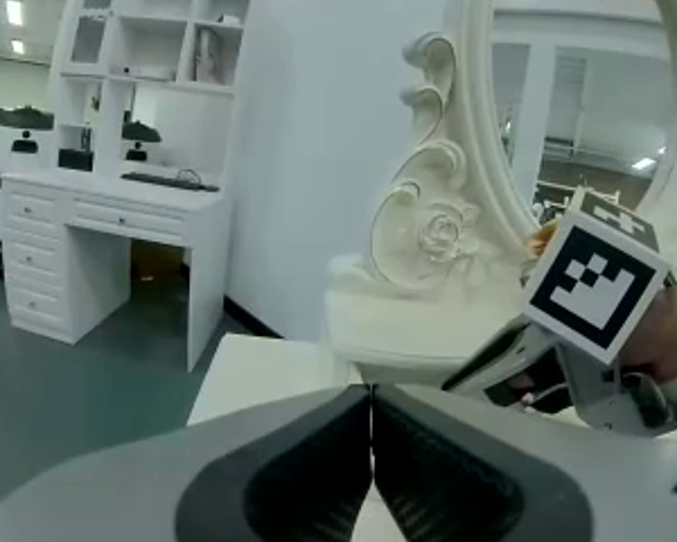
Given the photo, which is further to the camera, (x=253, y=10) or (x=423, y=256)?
(x=253, y=10)

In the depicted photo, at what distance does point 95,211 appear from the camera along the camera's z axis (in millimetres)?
1216

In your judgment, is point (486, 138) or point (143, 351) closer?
point (486, 138)

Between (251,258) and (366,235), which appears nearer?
(366,235)

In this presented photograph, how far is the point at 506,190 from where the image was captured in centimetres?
38.2

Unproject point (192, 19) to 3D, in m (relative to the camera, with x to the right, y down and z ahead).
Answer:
(-0.711, -1.153, 1.285)

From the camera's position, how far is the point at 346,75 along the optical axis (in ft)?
4.234

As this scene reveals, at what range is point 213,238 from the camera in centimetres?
155.5

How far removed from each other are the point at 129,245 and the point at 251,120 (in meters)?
0.989

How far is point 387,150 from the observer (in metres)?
1.239

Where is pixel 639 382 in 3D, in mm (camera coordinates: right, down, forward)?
(185, 77, 167)

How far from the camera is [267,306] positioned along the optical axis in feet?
5.818

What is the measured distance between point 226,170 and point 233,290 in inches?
26.82

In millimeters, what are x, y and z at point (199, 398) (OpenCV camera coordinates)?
(-139, 130, 331)

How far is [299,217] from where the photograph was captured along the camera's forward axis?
154.8 centimetres

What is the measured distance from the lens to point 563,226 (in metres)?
0.161

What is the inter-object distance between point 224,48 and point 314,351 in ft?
5.471

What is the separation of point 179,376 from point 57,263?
2.363ft

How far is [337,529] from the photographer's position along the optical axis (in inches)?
3.68

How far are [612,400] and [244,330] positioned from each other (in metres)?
1.838

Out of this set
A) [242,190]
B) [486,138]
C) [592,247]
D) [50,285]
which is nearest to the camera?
[592,247]

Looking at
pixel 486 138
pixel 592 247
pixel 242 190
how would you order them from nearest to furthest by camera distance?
pixel 592 247 < pixel 486 138 < pixel 242 190

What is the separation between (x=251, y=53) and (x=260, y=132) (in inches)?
16.04
